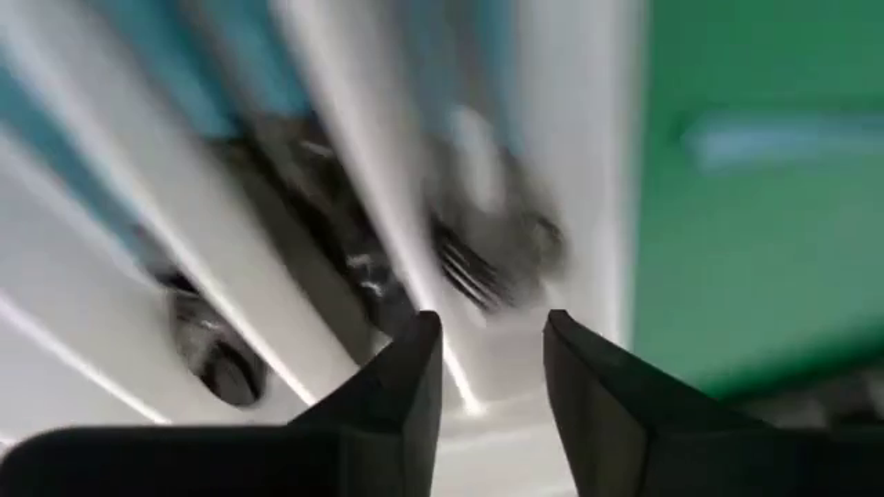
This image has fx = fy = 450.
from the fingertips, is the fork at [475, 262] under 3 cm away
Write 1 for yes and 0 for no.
0
